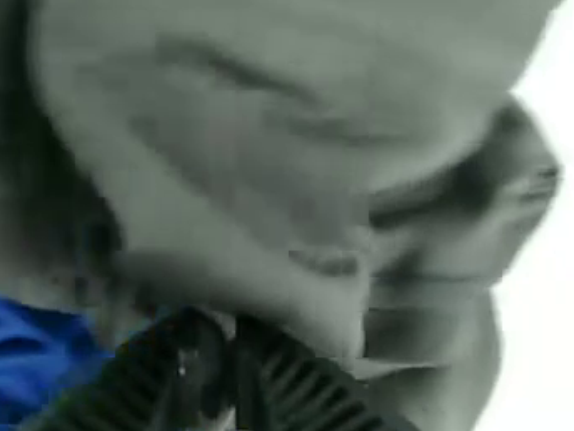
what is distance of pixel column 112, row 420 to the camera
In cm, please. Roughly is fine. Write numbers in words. Ten centimetres
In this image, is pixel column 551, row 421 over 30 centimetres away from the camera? No
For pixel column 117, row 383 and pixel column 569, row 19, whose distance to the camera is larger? Pixel column 569, row 19
